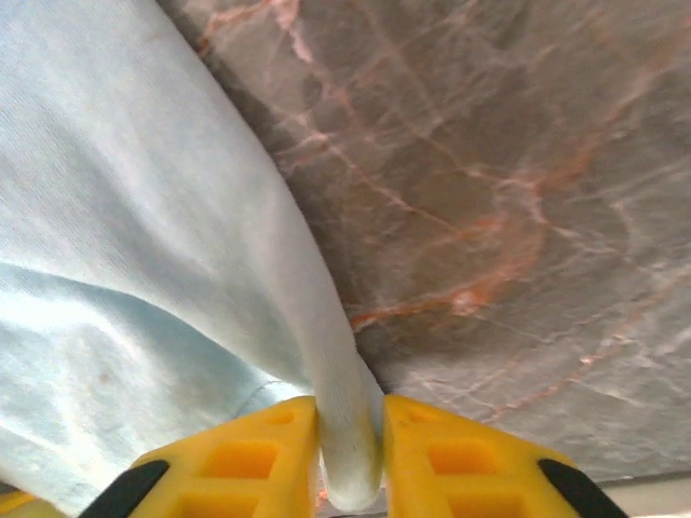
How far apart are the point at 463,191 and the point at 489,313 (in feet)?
0.098

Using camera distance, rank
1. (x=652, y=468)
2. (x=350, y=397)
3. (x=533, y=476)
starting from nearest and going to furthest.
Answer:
(x=533, y=476) → (x=350, y=397) → (x=652, y=468)

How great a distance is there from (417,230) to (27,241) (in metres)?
0.087

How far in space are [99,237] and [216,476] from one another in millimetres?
56

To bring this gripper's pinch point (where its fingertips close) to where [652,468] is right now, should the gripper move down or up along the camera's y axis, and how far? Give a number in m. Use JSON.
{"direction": "down", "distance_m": 0.022}

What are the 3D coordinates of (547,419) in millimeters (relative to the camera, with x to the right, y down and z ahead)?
(51, 42, 108)

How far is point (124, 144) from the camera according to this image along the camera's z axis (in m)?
0.081

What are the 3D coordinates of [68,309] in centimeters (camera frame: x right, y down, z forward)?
(-7.2, 1.4, 10.7)

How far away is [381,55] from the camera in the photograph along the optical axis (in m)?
0.067

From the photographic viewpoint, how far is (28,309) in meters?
0.109

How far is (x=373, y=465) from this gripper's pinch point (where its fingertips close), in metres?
0.013

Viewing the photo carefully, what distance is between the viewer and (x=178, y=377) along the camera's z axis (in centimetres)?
11.3

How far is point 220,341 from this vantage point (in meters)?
0.101

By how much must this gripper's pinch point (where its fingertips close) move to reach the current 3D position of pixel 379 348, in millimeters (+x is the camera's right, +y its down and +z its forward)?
(7, -13, 10)

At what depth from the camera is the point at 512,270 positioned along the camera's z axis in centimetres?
8.5

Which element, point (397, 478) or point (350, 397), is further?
point (350, 397)

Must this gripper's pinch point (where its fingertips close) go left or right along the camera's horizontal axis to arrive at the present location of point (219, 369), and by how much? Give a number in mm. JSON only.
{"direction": "left", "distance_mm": 35}

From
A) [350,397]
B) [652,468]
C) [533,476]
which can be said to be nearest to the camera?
[533,476]

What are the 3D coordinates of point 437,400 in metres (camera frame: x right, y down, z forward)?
(0.023, 0.038, 0.110)

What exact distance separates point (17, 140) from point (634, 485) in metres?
0.173

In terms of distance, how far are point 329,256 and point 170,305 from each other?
4.0 cm

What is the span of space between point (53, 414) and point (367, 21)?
148mm

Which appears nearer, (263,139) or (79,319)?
(263,139)

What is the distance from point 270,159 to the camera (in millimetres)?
80

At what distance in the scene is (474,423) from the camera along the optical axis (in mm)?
75

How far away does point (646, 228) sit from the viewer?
76 millimetres

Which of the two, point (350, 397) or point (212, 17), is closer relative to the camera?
point (212, 17)
